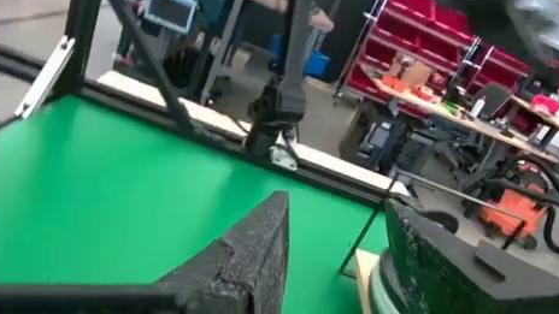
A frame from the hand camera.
Between the point at (405, 1) and the point at (174, 33), the greater distance from the camera belongs to the point at (405, 1).
Between the point at (415, 19) and the point at (431, 237), the greater distance from the camera belongs to the point at (415, 19).
Between the point at (359, 16) and the point at (412, 172), the greater distance from the camera belongs to the point at (359, 16).
Looking through the camera, the point at (269, 55) is about 334 cm away.
